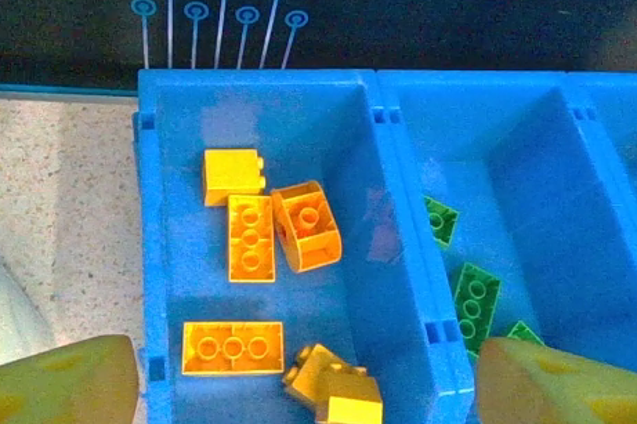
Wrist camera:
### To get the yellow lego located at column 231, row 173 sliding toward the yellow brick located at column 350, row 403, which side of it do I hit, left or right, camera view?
left

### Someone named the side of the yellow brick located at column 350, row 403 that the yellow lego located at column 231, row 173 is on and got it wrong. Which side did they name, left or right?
right

